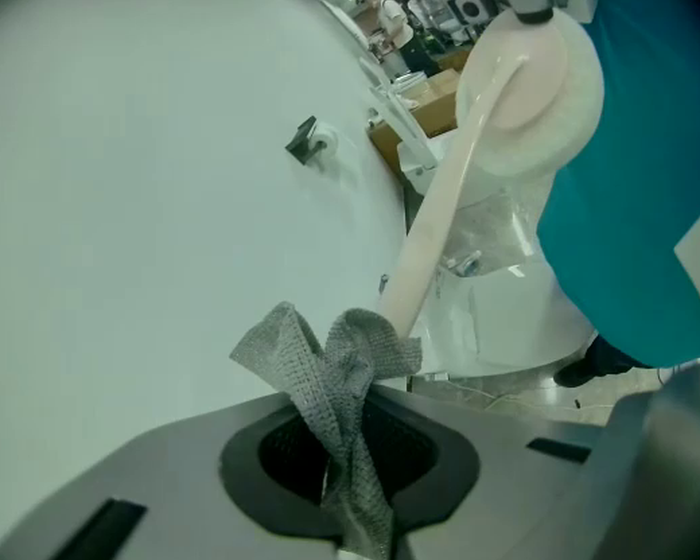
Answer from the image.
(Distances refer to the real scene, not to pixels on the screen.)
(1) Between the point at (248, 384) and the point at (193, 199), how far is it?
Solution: 447 millimetres
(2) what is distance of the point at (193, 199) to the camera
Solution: 375 millimetres
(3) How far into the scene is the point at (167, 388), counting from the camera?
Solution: 268 millimetres
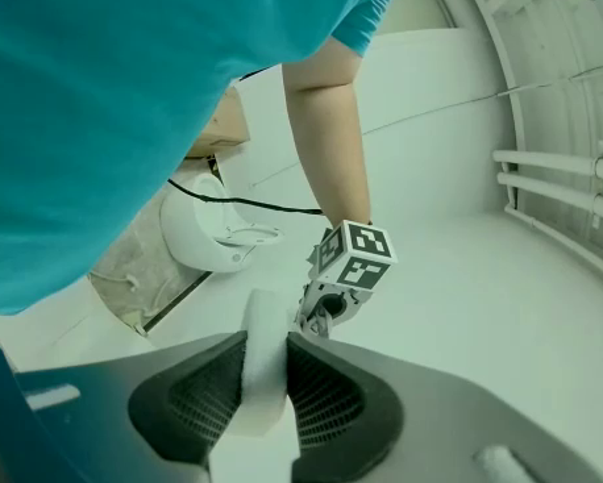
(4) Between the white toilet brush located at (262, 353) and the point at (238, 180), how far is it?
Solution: 1927 millimetres
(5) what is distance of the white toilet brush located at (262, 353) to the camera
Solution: 99 millimetres
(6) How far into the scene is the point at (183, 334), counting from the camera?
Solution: 921 millimetres
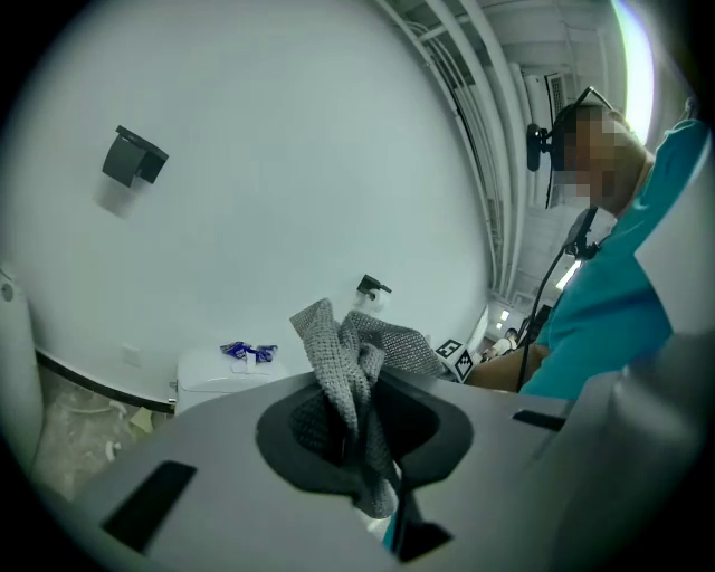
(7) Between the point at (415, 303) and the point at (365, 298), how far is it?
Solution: 640 millimetres
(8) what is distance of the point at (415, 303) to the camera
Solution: 1391 millimetres
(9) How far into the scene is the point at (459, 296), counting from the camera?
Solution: 2065 millimetres
